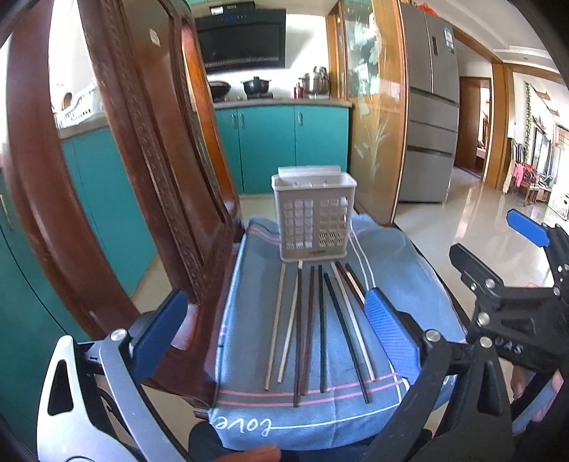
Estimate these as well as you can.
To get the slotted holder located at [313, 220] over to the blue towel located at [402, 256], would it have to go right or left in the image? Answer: right
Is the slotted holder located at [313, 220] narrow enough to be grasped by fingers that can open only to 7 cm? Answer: no
